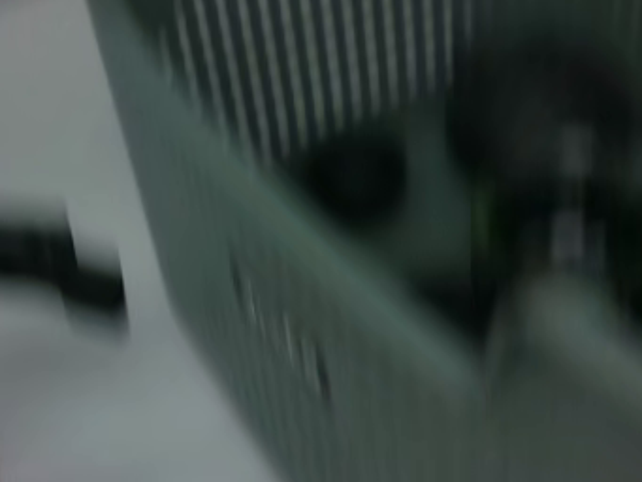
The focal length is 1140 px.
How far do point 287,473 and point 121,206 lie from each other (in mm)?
179

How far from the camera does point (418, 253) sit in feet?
1.56

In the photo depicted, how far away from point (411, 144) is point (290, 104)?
0.06 m

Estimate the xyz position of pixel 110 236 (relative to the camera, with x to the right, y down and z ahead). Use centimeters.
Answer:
(-9.6, -0.2, 51.2)

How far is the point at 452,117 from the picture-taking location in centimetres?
52.4

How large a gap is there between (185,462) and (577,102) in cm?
22.5

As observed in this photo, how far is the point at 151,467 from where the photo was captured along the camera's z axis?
42.1 centimetres

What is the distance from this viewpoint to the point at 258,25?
1.589 feet

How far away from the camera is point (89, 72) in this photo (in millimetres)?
607

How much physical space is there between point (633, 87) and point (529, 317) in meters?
0.33

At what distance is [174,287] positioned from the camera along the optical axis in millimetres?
438

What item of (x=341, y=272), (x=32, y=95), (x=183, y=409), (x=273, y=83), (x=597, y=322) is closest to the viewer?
(x=597, y=322)

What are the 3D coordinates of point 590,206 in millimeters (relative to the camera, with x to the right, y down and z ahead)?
(107, -14, 465)

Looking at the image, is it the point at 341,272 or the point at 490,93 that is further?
the point at 490,93

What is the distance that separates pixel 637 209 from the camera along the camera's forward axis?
46.4cm

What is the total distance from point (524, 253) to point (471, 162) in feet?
0.20

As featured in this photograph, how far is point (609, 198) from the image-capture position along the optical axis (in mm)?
467

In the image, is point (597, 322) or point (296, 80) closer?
point (597, 322)

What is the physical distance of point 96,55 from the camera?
0.62m

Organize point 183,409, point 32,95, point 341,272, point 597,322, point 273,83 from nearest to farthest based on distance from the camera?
point 597,322 → point 341,272 → point 183,409 → point 273,83 → point 32,95

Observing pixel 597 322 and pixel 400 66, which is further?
pixel 400 66

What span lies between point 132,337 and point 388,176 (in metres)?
0.13

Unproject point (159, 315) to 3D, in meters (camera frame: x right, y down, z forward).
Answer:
(-0.068, 0.031, 0.474)
